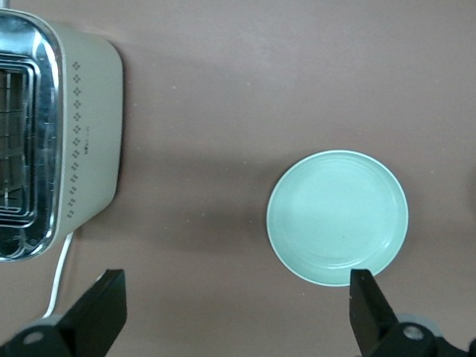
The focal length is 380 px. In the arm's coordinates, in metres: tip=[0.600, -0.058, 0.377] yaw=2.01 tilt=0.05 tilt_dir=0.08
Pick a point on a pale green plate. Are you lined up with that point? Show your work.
Pale green plate: pixel (336, 216)
Where the gripper would land: (260, 140)
Offset right in the picture ≈ 0.109 m
Offset up in the picture ≈ -0.112 m
Picture right, in the arm's axes = (cos(yaw), sin(yaw)) = (cos(2.01), sin(2.01)) = (-0.425, 0.905)
Picture up, in the arm's axes = (-sin(yaw), cos(yaw)) = (-0.905, -0.425)
Move = offset right × picture right + offset up × picture up = 0.109 × (-0.425, 0.905) + (-0.112) × (-0.905, -0.425) = (0.055, 0.146) m
Goal = tip + move = (0.600, -0.058) + (0.055, 0.146) = (0.655, 0.088) m
Length of the move = √(0.055² + 0.146²) = 0.156 m
Lined up (within 0.02 m)? 0.156 ≥ 0.02, so no
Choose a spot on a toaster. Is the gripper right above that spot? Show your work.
Toaster: pixel (33, 84)
Where the gripper would land: (260, 140)
Offset right in the picture ≈ -0.211 m
Offset up in the picture ≈ 0.086 m
Picture right, in the arm's axes = (cos(yaw), sin(yaw)) = (cos(2.01), sin(2.01)) = (-0.425, 0.905)
Picture up, in the arm's axes = (-sin(yaw), cos(yaw)) = (-0.905, -0.425)
Move = offset right × picture right + offset up × picture up = -0.211 × (-0.425, 0.905) + 0.086 × (-0.905, -0.425) = (0.012, -0.228) m
Goal = tip + move = (0.600, -0.058) + (0.012, -0.228) = (0.612, -0.286) m
Length of the move = √(0.012² + (-0.228)²) = 0.228 m
Lined up (within 0.02 m)? 0.228 ≥ 0.02, so no
